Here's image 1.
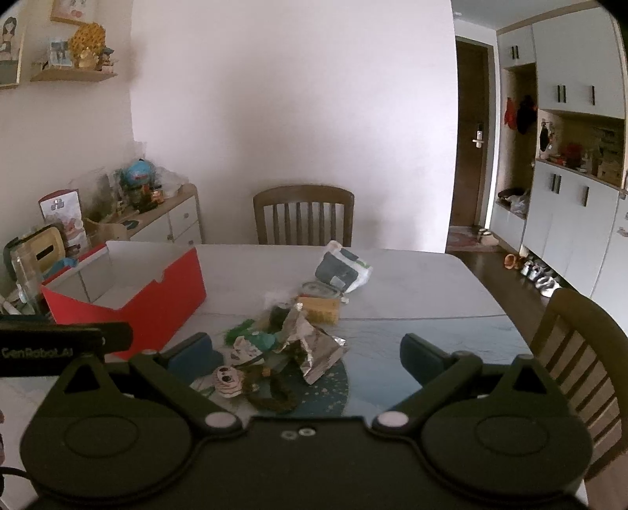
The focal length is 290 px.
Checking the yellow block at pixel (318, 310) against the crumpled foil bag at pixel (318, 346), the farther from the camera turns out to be the yellow block.
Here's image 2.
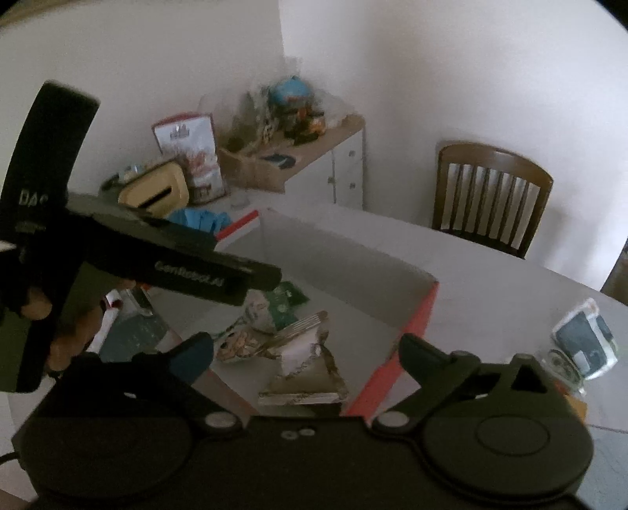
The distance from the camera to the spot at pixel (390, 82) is 0.90 meters.
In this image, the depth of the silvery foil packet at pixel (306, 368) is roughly 0.29 meters.
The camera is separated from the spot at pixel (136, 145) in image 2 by 0.63 meters.
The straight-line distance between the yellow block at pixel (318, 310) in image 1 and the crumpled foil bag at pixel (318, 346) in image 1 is 0.08 meters.
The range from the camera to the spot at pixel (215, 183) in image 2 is 0.66 meters.
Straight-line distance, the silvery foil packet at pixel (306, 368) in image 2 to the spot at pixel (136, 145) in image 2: 0.71 meters.
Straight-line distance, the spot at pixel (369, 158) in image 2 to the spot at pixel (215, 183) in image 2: 0.73 meters.
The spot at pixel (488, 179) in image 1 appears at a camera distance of 2.53 meters.
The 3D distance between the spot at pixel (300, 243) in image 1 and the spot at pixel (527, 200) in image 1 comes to 2.19 meters.
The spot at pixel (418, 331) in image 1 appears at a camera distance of 0.44 meters.
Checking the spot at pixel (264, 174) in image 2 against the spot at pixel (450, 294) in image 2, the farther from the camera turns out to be the spot at pixel (264, 174) in image 2.
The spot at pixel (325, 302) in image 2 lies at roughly 0.41 meters from the camera.
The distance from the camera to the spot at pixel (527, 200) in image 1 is 2.04 meters.
